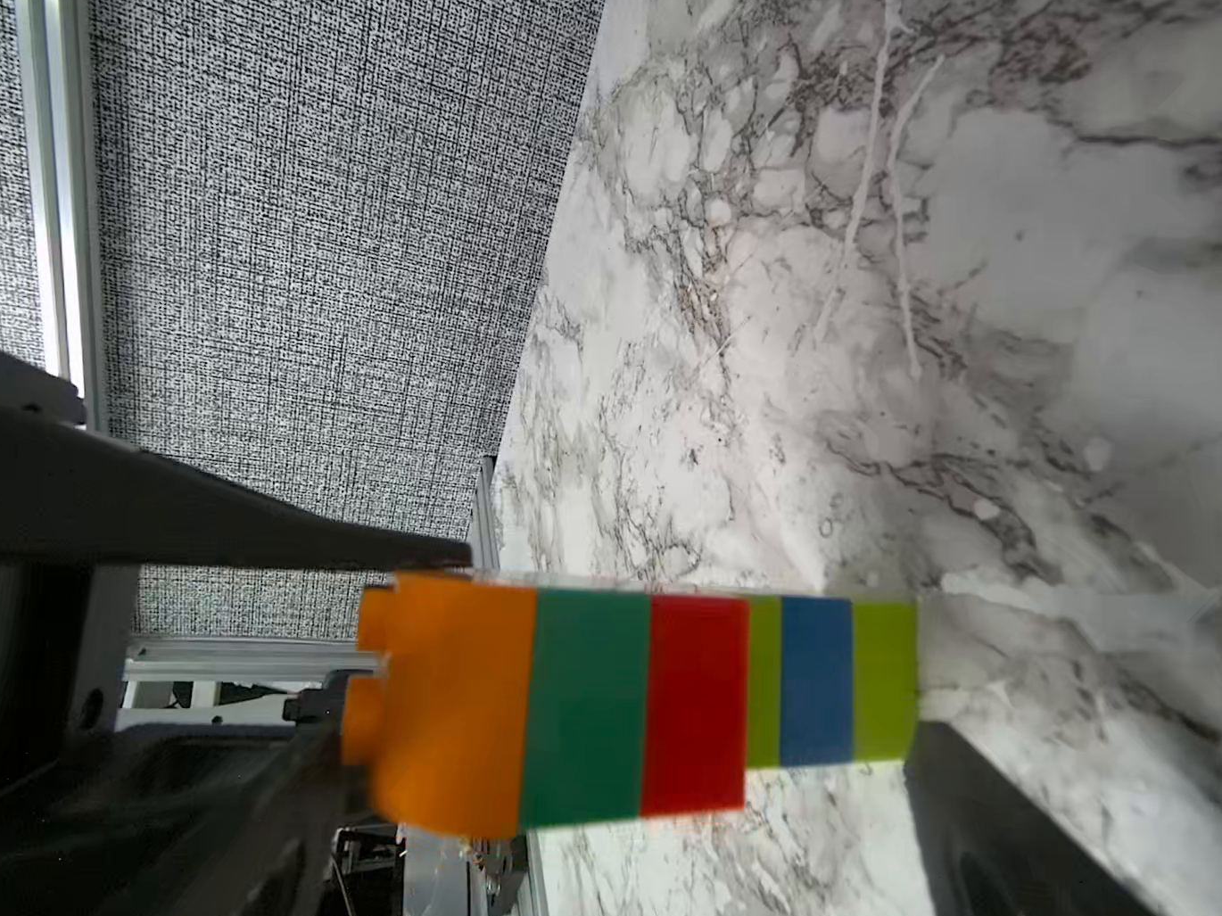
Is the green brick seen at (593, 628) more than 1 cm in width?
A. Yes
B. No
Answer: A
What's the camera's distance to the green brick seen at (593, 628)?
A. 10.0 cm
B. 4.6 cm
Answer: A
